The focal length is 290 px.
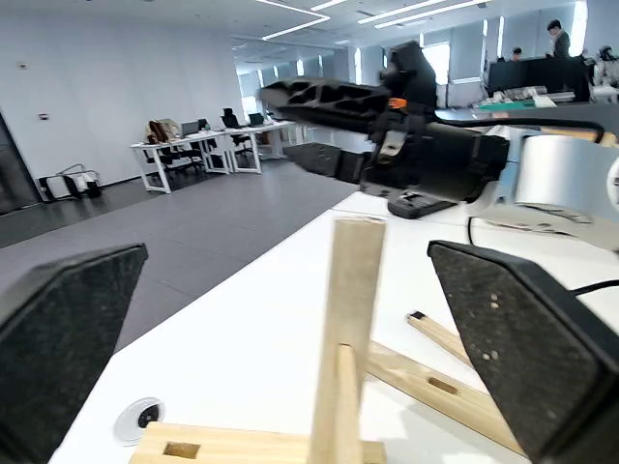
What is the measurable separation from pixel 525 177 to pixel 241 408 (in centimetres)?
33.3

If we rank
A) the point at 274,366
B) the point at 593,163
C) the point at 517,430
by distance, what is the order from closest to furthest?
1. the point at 517,430
2. the point at 593,163
3. the point at 274,366

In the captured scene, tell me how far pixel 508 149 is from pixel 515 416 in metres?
0.202

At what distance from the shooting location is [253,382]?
1.124ft

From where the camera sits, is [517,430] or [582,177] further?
[582,177]

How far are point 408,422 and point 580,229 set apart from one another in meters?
0.215

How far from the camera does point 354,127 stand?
216 millimetres

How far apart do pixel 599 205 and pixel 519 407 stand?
0.214 m

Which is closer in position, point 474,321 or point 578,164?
point 474,321

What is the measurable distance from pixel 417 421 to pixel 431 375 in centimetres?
4.4

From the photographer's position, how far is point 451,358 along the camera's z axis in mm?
336

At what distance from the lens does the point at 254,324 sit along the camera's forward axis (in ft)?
1.437

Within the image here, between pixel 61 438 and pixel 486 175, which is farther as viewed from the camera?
pixel 486 175

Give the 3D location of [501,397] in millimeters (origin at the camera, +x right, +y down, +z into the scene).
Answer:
(46, 36, 69)

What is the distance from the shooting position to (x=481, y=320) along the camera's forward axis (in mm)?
75

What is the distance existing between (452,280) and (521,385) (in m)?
0.032

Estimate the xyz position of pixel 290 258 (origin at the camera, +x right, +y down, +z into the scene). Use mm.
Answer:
(-34, 30, 609)

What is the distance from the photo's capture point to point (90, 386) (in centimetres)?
7.4

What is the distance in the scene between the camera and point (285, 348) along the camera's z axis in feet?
1.266

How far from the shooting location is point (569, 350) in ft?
0.172

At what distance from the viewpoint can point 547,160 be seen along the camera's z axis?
0.660ft

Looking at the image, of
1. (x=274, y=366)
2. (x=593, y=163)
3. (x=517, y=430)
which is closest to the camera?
(x=517, y=430)

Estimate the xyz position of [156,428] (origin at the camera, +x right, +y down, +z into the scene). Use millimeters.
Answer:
(-120, 147, 234)
